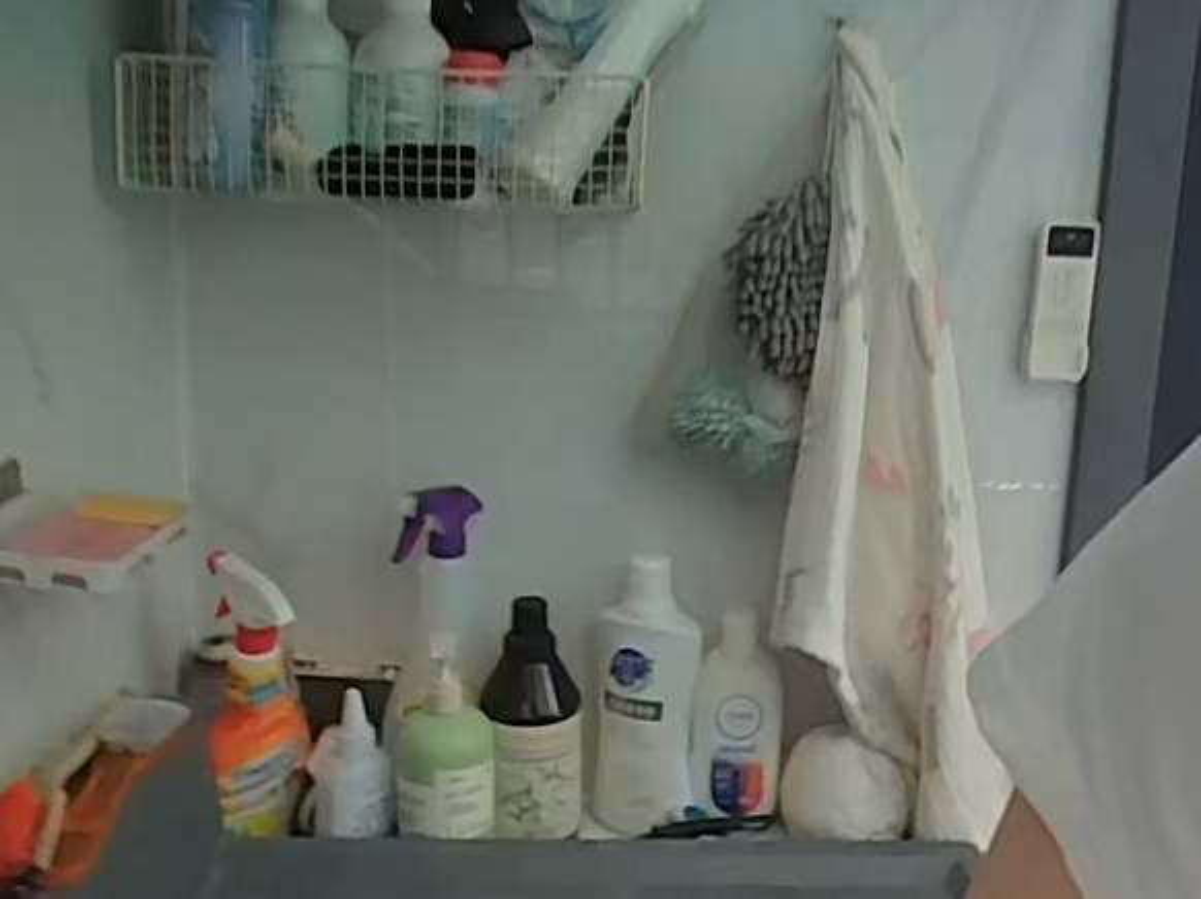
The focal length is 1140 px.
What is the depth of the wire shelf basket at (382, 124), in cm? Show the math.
Edges: (114, 121), (647, 148)
Actual size ≈ 36.5 cm
Size in the image = √((647 - 114)² + (148 - 121)²) = 534 px
Depth = focal length × actual size / size in the image = 1140 × 36.5 / 534 = 77.9 cm
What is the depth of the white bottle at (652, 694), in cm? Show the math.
Edges: (650, 554), (643, 834)
Actual size ≈ 23.4 cm
Size in the image = √((650 - 643)² + (834 - 554)²) = 280 px
Depth = focal length × actual size / size in the image = 1140 × 23.4 / 280 = 95.3 cm
